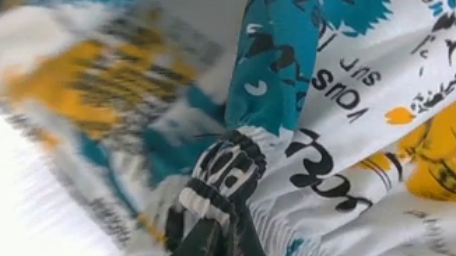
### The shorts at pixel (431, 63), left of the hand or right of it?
right

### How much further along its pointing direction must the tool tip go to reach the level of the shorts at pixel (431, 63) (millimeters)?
65 mm

